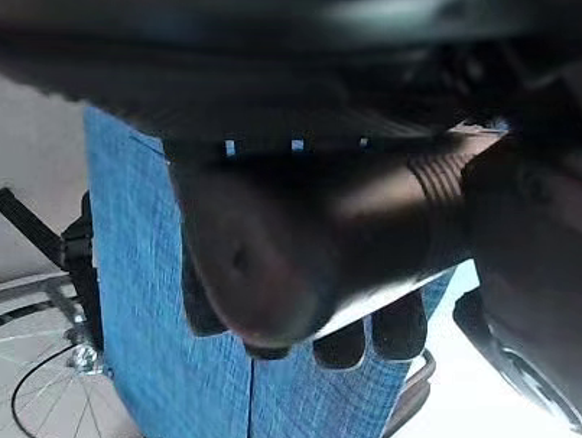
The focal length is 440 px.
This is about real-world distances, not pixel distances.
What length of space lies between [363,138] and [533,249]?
3.2cm

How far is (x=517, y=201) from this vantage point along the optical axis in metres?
0.060

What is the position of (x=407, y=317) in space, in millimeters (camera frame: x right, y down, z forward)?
(35, 29, 126)

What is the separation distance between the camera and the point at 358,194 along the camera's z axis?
7.2 cm

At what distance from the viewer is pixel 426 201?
0.075 meters

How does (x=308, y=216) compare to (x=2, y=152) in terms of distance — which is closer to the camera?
(x=308, y=216)

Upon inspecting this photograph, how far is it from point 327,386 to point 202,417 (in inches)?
7.32

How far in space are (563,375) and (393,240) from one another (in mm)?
33

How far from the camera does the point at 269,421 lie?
27.9 centimetres

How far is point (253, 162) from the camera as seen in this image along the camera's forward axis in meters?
0.077

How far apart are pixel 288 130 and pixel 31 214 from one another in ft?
2.843

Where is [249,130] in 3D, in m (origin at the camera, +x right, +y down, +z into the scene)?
(-0.006, -0.013, 0.069)

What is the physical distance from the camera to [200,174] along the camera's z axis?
0.270 feet

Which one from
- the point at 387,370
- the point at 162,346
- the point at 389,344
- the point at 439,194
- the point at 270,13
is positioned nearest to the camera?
the point at 270,13

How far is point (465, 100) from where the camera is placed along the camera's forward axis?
0.063m

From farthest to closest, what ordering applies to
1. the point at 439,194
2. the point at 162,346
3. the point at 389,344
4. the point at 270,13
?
the point at 162,346
the point at 389,344
the point at 439,194
the point at 270,13

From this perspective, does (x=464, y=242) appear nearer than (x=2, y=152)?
Yes

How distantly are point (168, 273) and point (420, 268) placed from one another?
30.2 cm

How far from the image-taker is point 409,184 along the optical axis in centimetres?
7.6

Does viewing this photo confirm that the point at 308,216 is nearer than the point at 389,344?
Yes

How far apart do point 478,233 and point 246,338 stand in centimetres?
4.7

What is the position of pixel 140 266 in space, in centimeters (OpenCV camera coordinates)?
(-13.0, 4.1, 38.5)

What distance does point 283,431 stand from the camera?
0.875 ft
